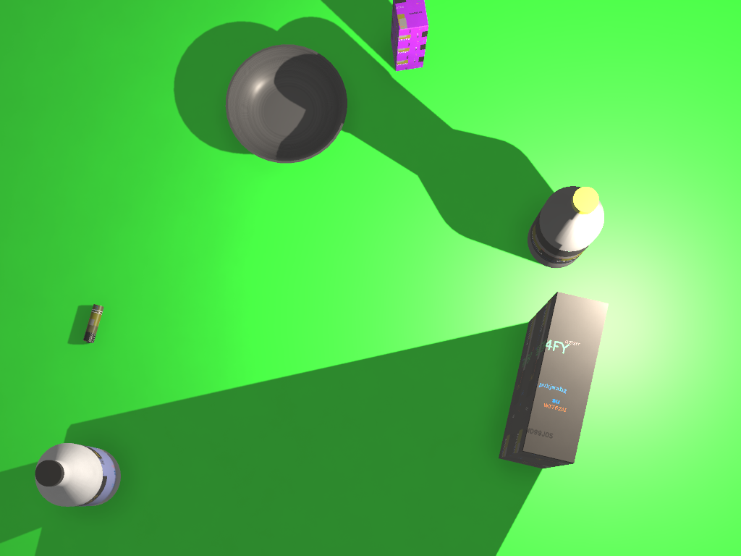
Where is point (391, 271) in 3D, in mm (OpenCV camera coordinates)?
(29, -8, 2191)

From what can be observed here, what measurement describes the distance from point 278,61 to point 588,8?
43.1 centimetres

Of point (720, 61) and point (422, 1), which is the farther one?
point (720, 61)

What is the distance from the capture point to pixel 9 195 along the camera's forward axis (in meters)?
2.202

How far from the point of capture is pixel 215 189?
2.204 meters

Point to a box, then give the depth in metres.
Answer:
(409, 33), 2.054 metres

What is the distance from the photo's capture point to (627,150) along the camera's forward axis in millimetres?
2214

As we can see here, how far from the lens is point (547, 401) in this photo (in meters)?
1.847

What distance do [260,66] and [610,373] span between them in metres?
0.621

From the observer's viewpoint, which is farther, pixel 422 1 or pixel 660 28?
pixel 660 28

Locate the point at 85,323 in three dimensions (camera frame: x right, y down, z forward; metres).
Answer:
(-0.378, 0.060, 2.179)

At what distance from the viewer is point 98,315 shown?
2168 millimetres

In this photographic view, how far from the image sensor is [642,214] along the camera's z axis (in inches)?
86.72

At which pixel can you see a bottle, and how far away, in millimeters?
(77, 476), 1926 millimeters

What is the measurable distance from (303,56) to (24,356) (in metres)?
0.544

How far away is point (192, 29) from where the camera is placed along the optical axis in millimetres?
2234

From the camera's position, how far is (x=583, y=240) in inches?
78.68

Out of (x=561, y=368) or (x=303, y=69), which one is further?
(x=303, y=69)

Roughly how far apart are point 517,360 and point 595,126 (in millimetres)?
335
